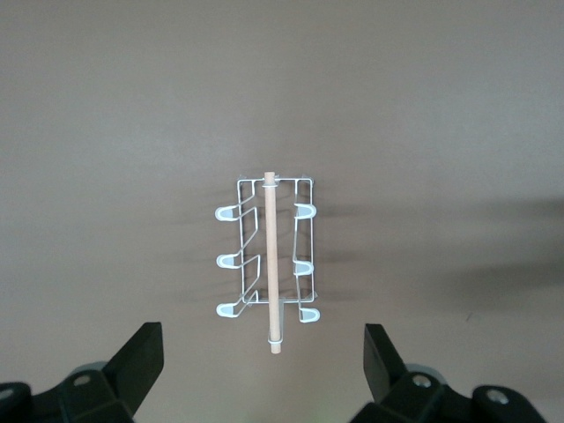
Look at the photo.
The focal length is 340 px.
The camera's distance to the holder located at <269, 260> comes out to 0.45 m.
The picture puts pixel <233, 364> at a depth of 0.66 m.
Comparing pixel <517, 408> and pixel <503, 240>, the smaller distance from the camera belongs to pixel <517, 408>.
